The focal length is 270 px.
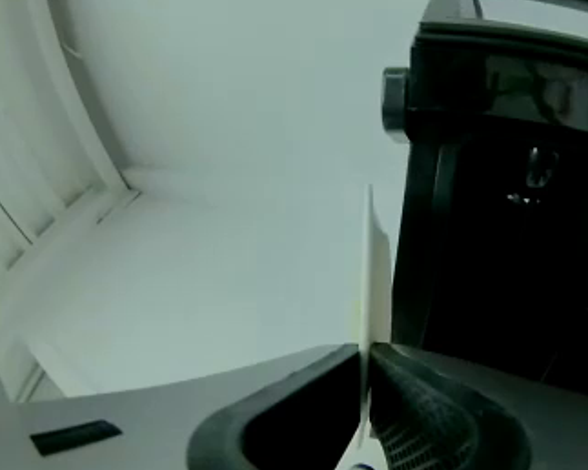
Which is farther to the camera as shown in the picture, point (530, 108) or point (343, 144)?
point (343, 144)

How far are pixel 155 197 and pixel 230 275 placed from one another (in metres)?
0.882

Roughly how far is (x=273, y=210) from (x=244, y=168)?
227 millimetres

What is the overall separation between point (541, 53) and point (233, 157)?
48.66 inches

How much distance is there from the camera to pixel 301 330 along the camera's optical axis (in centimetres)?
84.4

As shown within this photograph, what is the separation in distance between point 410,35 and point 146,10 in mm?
1011

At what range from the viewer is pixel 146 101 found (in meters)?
1.219

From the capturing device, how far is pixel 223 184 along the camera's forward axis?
131.9 cm

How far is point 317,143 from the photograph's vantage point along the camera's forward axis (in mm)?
982

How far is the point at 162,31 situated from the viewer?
919 mm

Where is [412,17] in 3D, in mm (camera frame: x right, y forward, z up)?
(288, 565, 595)

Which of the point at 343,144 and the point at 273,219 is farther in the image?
the point at 273,219

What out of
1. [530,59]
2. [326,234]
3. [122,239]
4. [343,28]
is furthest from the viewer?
[122,239]

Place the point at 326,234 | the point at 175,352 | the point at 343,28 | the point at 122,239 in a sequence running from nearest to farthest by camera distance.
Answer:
the point at 343,28 < the point at 175,352 < the point at 326,234 < the point at 122,239

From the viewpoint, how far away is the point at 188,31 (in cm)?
87.9

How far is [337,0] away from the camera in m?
0.619

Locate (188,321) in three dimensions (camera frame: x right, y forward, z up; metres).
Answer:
(-0.376, 0.977, -0.301)

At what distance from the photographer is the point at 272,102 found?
37.26 inches

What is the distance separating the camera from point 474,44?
3.18 inches

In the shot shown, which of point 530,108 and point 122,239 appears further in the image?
point 122,239

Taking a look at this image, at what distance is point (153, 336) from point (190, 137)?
0.844m

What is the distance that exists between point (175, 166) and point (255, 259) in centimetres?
75.3

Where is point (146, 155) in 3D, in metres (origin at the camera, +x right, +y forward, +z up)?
(-0.844, 1.508, 0.421)
